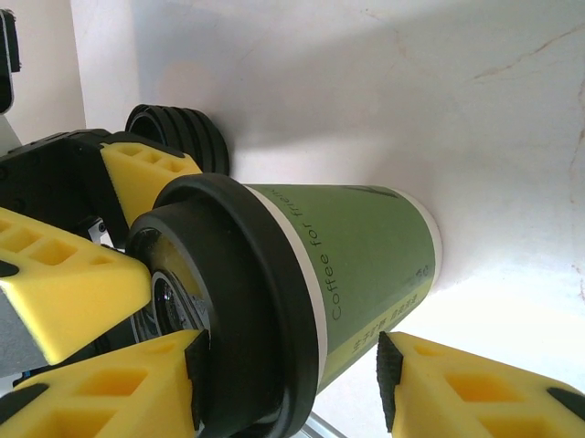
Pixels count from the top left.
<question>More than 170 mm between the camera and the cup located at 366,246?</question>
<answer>No</answer>
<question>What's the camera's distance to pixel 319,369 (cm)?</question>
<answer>The depth is 9.5 cm.</answer>
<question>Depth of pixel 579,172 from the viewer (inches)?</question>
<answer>The camera is 4.9 in from pixel 579,172.</answer>
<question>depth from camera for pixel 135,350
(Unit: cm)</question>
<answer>7.7 cm, roughly.</answer>
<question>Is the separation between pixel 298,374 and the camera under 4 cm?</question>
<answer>No</answer>
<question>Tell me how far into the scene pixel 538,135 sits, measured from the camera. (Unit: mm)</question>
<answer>About 131 mm from the camera.</answer>
